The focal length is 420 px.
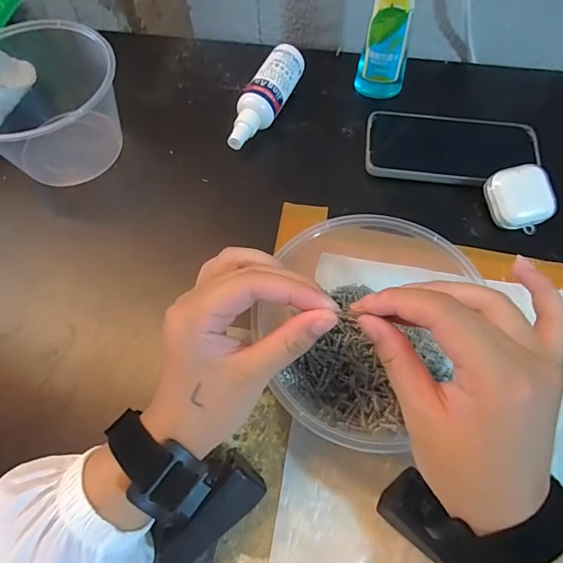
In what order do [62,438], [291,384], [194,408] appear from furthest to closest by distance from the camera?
[62,438] > [291,384] > [194,408]

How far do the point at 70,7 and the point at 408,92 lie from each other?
522 millimetres

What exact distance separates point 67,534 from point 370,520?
7.17 inches

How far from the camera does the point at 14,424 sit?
12.23 inches

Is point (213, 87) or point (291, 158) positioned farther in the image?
point (213, 87)

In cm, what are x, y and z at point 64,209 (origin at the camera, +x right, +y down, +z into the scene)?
(-21.2, -7.0, 40.7)

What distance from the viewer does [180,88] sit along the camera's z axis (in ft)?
1.526

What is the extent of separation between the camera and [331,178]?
40.6 cm

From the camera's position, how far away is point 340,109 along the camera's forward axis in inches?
17.68

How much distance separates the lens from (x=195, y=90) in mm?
464

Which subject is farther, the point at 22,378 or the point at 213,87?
the point at 213,87

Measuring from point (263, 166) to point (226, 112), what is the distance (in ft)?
0.282

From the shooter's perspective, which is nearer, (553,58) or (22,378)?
(22,378)

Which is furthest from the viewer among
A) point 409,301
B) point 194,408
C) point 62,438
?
point 62,438

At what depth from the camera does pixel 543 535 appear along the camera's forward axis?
7.31 inches

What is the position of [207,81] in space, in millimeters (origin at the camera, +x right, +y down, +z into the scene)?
(-84, -226, 469)

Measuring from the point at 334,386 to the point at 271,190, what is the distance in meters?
0.207

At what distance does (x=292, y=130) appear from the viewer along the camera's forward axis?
43.4 centimetres

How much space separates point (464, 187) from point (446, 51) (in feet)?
0.631

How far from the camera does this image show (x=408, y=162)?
39.7 centimetres

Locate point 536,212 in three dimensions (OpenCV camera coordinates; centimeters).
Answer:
(22.2, -6.0, 36.1)

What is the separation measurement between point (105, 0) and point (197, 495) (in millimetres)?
677

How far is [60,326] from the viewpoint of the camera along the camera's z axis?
0.342m
